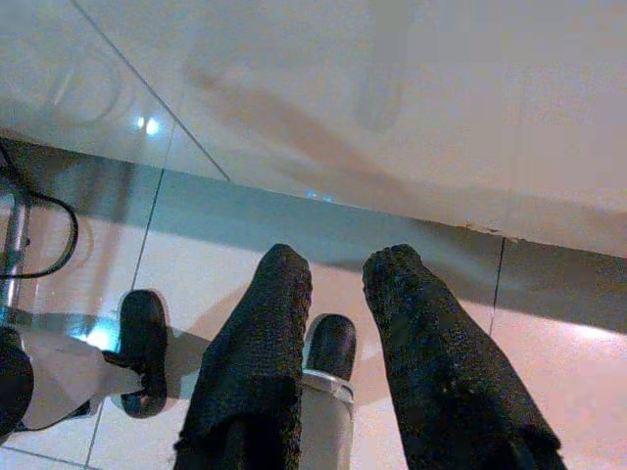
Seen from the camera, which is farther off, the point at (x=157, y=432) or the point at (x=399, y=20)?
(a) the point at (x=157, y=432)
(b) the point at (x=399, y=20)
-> (a) the point at (x=157, y=432)
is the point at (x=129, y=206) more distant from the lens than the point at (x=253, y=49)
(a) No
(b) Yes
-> (b) Yes
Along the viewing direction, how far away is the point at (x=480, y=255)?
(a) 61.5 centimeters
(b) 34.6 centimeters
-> (a) 61.5 centimeters
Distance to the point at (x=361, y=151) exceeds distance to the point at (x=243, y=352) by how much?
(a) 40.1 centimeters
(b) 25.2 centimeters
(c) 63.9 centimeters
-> (b) 25.2 centimeters
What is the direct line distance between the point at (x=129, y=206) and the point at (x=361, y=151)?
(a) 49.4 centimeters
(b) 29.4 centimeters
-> (a) 49.4 centimeters
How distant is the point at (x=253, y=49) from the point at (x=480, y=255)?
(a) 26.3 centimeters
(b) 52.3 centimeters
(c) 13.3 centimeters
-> (b) 52.3 centimeters
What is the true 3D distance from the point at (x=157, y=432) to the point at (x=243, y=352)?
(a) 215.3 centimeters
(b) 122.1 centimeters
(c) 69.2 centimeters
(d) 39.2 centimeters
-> (c) 69.2 centimeters
